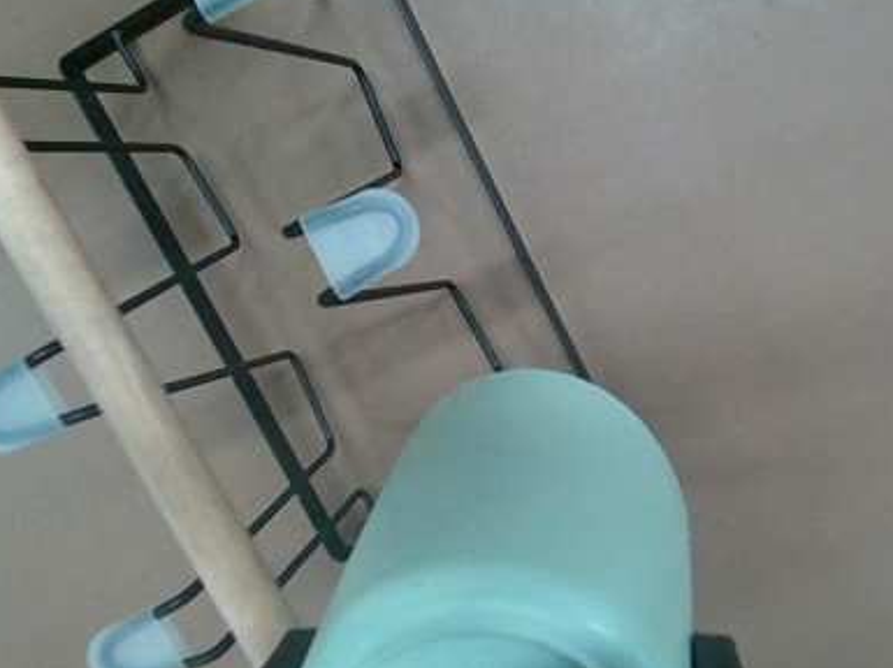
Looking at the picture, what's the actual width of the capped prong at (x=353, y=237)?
2.5 centimeters
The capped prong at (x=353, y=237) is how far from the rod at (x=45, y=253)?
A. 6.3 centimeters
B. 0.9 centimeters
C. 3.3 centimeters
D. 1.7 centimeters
A
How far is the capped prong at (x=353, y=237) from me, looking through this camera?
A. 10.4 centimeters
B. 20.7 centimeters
B
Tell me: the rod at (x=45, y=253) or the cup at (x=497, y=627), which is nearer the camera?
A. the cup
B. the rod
A
